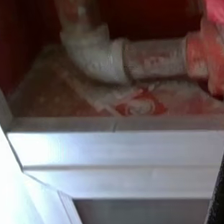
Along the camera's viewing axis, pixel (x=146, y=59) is 42 cm out.
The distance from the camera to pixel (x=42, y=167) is 42 cm.
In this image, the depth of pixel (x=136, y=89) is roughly 44 cm.
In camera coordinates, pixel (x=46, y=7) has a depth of 51 cm.
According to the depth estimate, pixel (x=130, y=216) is 43 cm from the camera.
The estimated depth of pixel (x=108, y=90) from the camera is 45 cm.
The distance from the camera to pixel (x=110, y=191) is 42 cm.
